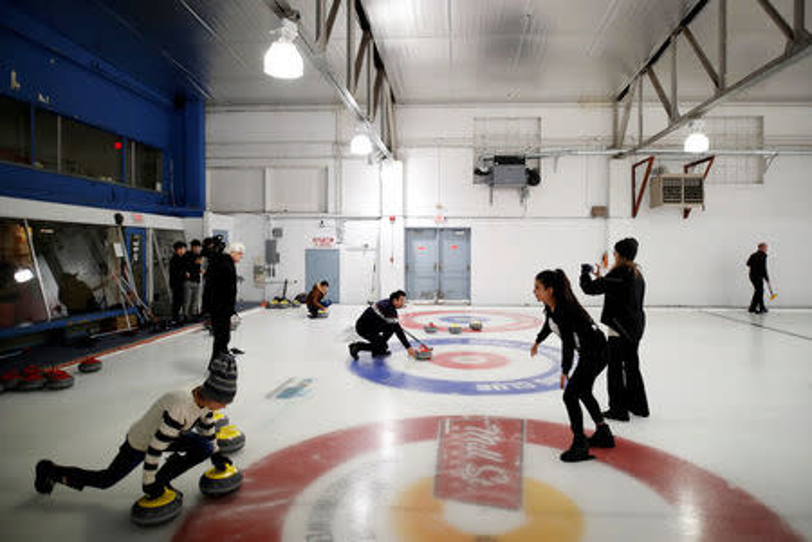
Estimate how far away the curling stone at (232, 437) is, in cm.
371.3
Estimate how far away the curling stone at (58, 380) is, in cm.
539.5
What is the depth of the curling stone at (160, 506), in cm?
271.7
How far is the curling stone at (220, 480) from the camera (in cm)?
300.4
